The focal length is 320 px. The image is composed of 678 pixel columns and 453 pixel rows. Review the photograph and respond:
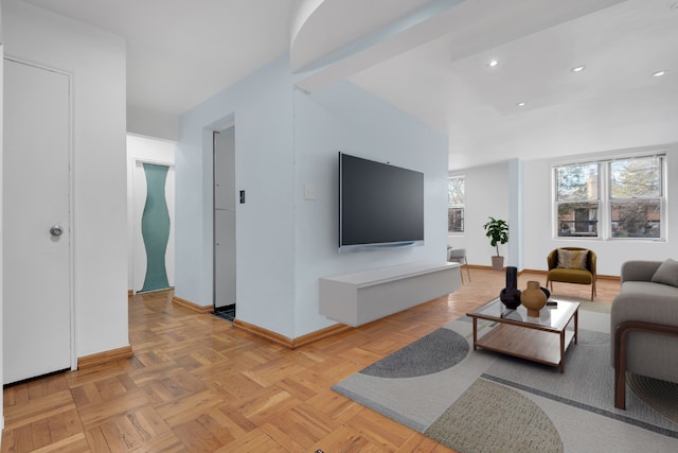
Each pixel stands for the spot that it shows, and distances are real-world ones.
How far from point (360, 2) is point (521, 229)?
250 inches

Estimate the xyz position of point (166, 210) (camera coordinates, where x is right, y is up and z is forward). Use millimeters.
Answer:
(-2699, 249, 5023)

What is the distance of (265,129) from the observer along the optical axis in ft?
9.45

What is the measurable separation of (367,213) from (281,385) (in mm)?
1703

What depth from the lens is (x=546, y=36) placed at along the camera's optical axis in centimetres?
218

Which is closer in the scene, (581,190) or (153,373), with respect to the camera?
(153,373)

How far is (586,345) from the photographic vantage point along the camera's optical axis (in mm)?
2633

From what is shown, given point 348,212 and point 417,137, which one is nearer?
point 348,212

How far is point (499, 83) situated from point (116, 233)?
3.46 m

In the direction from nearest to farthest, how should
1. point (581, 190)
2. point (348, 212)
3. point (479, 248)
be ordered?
point (348, 212) → point (581, 190) → point (479, 248)

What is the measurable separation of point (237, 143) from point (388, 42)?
5.93ft

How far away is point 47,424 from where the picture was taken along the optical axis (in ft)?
5.29

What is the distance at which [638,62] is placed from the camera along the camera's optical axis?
254 cm

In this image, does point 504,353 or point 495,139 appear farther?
point 495,139

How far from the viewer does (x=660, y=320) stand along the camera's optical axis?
1.59 meters

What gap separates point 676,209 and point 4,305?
27.4 feet

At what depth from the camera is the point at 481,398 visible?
1823 millimetres

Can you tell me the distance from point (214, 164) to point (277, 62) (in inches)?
60.8

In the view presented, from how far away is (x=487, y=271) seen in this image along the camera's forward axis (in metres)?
7.18

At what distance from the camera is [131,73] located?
10.1 feet

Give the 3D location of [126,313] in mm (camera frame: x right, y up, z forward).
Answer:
(-1635, -669, 2467)

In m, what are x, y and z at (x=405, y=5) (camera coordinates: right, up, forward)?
(0.37, 1.22, 1.77)

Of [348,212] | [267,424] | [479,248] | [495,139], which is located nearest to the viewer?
[267,424]
